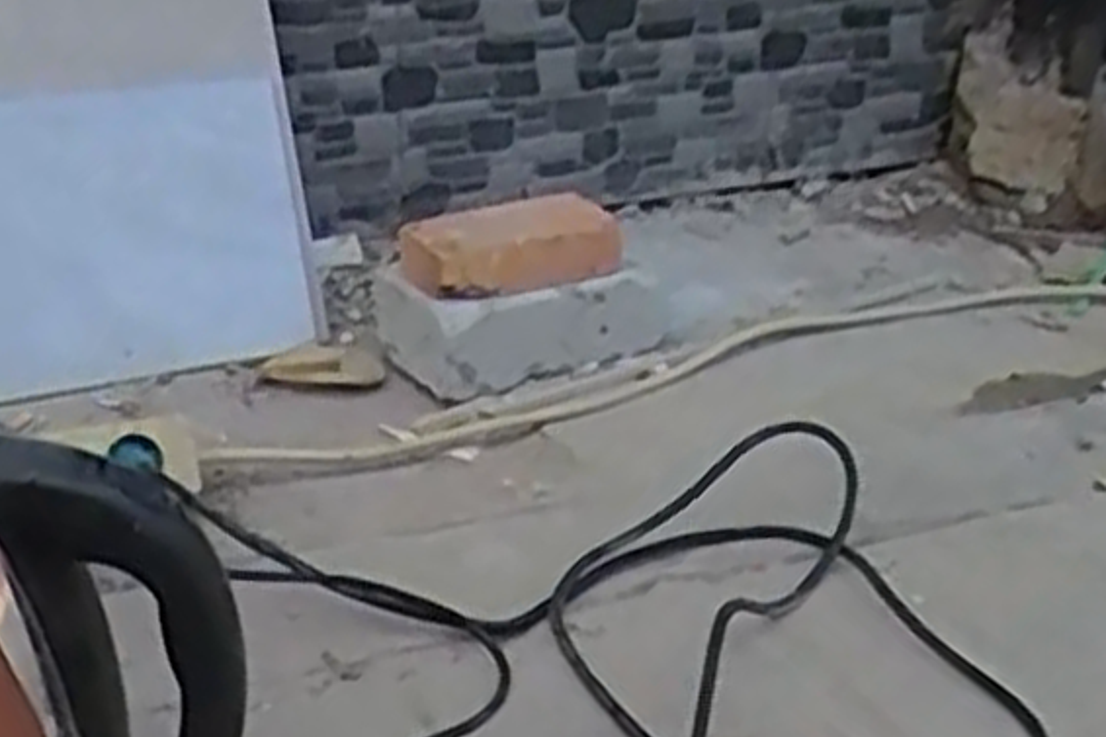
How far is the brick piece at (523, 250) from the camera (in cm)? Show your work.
Edge pixels: (399, 268), (619, 228)
Real size: about 17.4 cm
Size in the image = sqrt((619 - 399)^2 + (268 - 228)^2) = 224 px
Focal length: about 1470 px
Distance from the camera = focal length * real size / size in the image = 1470 * 17.4 / 224 = 114.2 cm
